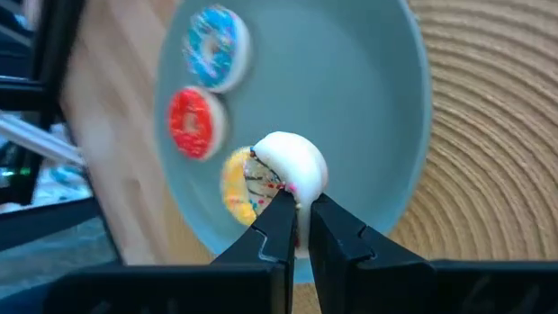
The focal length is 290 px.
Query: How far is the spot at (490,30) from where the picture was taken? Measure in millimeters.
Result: 108 mm.
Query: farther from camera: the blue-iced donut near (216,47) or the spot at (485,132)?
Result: The blue-iced donut near (216,47).
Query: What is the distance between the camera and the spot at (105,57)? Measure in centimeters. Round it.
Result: 31 cm.
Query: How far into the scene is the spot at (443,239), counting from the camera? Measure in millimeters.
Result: 126 mm.
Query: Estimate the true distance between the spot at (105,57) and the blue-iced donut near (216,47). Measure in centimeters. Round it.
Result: 20 cm.
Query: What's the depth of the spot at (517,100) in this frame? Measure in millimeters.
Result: 106 mm.
